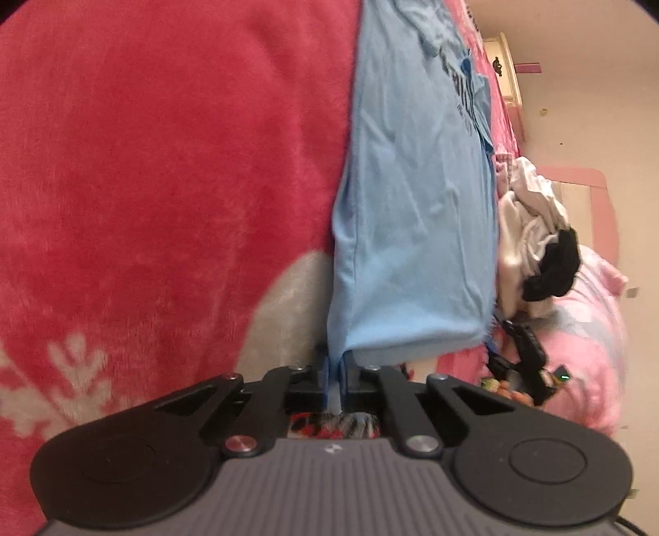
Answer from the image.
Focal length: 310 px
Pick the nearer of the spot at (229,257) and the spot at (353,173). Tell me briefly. The spot at (229,257), I think.
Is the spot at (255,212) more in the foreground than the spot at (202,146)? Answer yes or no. no
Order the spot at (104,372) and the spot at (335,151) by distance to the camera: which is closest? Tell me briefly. That would be the spot at (104,372).
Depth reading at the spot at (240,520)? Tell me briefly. It's roughly 1.5 inches from the lens.
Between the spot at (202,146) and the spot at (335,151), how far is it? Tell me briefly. Approximately 3.2 inches.
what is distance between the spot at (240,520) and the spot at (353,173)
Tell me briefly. It's about 6.5 inches.
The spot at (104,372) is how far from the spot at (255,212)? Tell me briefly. Roughly 3.3 inches in a straight line.
